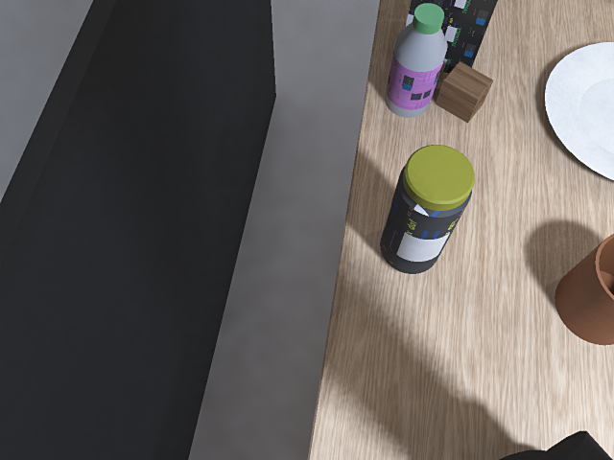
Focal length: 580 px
The spot at pixel x=408, y=218 appears at a camera distance of 50 cm.
Looking through the camera, the jar near x=426, y=207 is about 48 cm away.
The distance from the jar near x=426, y=207 to the block near x=463, y=91 is 24 cm.
